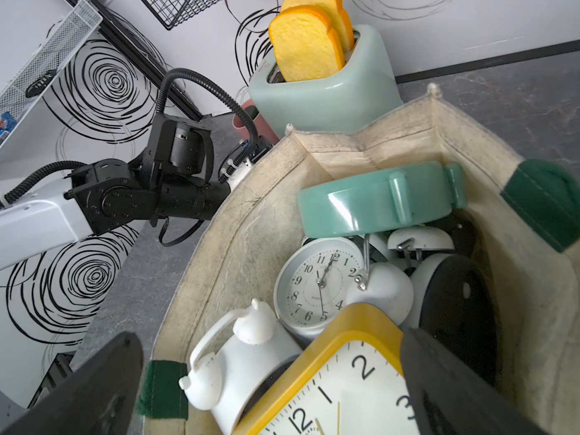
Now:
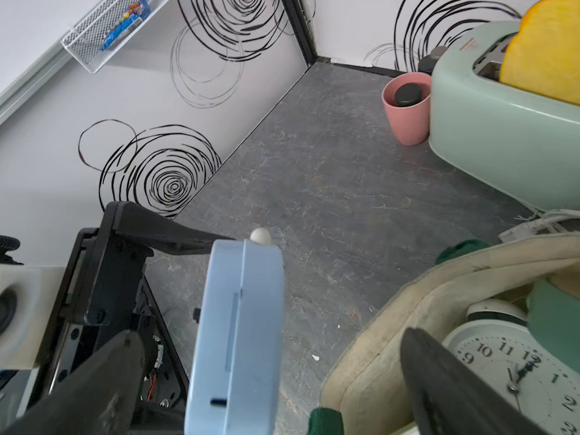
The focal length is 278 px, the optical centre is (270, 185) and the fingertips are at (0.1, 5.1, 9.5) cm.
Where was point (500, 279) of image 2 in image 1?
[281, 204]
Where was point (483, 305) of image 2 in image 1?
[304, 237]
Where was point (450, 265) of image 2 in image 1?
[228, 206]
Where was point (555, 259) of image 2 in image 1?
[289, 171]
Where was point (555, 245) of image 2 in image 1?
[277, 161]
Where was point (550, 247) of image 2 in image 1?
[276, 164]
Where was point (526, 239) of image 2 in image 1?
[256, 165]
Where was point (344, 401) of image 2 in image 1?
[189, 353]
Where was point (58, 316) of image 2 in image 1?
out of view
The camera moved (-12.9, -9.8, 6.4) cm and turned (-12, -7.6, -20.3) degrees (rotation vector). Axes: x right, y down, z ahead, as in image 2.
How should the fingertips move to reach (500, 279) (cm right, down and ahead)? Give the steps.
Same point in image 1: (281, 204)
Lens distortion: small
Without the rotation = (281, 204) rotated by (12, 7.6, 20.3) degrees = (321, 156)
Shift in x = 321 − 500 = -179 px
Pixels from centre = 321 − 270 = 51 px
Depth = (focal length × move right − pixels from centre × move ahead) / shift = (278 × (-12.9) − 51 × 6.4) / (-179) = (-3586.2 − 326.4) / (-179) = -3912.6 / (-179) = 21.9 cm
Right of the camera ≈ 18.1 cm
Down from the camera ≈ 6.9 cm
From the fingertips = (right, down, depth) − fingertips = (18.1, 6.9, 21.9) − (0.1, 5.1, 9.5) = (18.0, 1.8, 12.4) cm
Between the fingers? no
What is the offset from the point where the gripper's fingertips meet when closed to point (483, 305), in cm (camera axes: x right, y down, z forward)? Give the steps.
Same point in image 1: (304, 237)
Lens distortion: small
Without the rotation = (304, 237) rotated by (12, 7.6, 20.3) degrees = (330, 195)
Shift in x = 330 − 483 = -153 px
Pixels from centre = 330 − 270 = 60 px
Depth = (focal length × move right − pixels from centre × move ahead) / shift = (278 × (-12.9) − 60 × 6.4) / (-153) = (-3586.2 − 384) / (-153) = -3970.2 / (-153) = 25.9 cm
Right of the camera ≈ 19.9 cm
Down from the camera ≈ 10.4 cm
From the fingertips = (right, down, depth) − fingertips = (19.9, 10.4, 25.9) − (0.1, 5.1, 9.5) = (19.8, 5.3, 16.4) cm
Between the fingers? no
